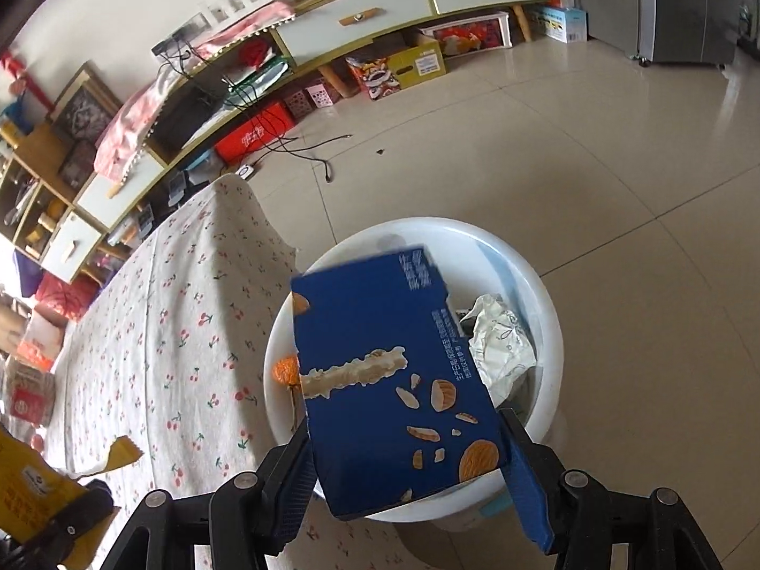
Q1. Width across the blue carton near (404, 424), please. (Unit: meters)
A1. 0.058 meters

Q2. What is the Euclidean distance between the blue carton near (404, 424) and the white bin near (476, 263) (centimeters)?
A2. 14.5 centimeters

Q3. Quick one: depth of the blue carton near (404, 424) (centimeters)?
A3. 10.1 centimeters

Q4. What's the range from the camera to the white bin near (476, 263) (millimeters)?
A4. 216 millimeters

